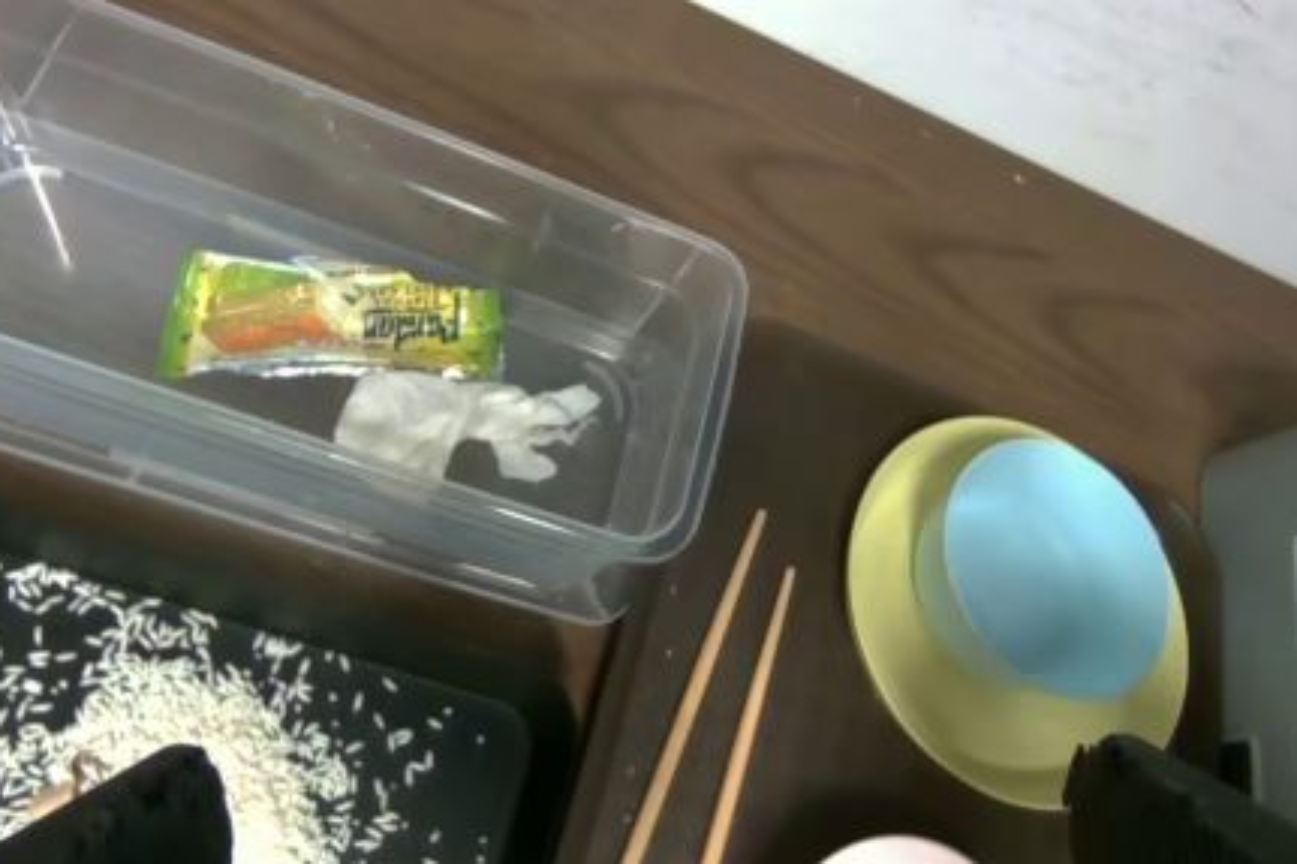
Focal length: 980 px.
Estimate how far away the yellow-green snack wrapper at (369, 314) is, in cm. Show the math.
True size ≈ 13.2 cm
Endpoints: (173, 312), (501, 316)
Size in pixels = √((501 − 173)² + (316 − 312)²) = 328 px
Distance = focal length × true size ÷ size in pixels = 980 × 13.2 ÷ 328 = 39.4 cm
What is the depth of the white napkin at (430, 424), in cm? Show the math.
True size ≈ 10.0 cm
Endpoints: (342, 418), (579, 435)
Size in pixels = √((579 − 342)² + (435 − 418)²) = 238 px
Distance = focal length × true size ÷ size in pixels = 980 × 10.0 ÷ 238 = 41.2 cm
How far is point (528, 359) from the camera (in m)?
0.44
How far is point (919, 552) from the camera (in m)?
0.45
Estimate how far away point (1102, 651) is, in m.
0.43
